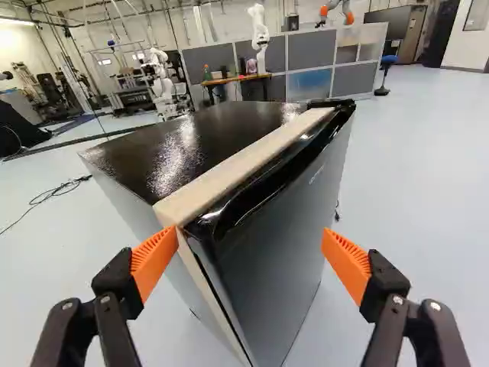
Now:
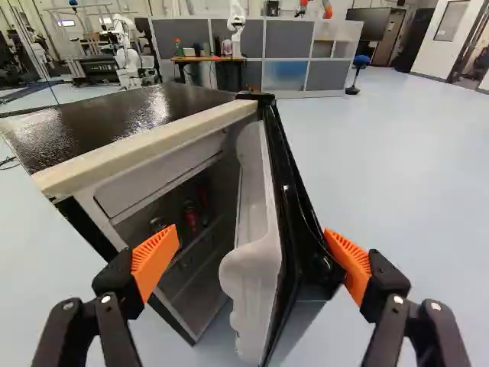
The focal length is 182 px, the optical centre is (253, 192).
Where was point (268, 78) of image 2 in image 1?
[292, 89]
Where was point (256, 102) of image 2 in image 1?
[332, 108]
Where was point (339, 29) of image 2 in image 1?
[362, 33]
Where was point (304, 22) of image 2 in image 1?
[326, 31]
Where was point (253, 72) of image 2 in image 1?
[277, 85]
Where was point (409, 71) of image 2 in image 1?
[439, 65]
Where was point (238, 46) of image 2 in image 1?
[262, 63]
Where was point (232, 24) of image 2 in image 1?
[258, 43]
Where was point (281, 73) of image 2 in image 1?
[305, 83]
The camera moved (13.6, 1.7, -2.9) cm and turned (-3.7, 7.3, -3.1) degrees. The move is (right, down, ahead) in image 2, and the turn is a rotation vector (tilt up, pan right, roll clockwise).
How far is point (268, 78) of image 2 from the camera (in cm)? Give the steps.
Match in image 1: (292, 89)
Lens distortion: small
Corrected for the turn = (292, 89) rotated by (3.7, -7.3, 3.1) degrees = (275, 77)
Parallax in x = 275 - 268 = 7 px, too small to triangulate
Depth by eye ≈ 331.7 cm
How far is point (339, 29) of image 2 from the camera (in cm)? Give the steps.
Match in image 1: (362, 33)
Lens distortion: too large to triangulate
Depth by eye ≈ 305.0 cm
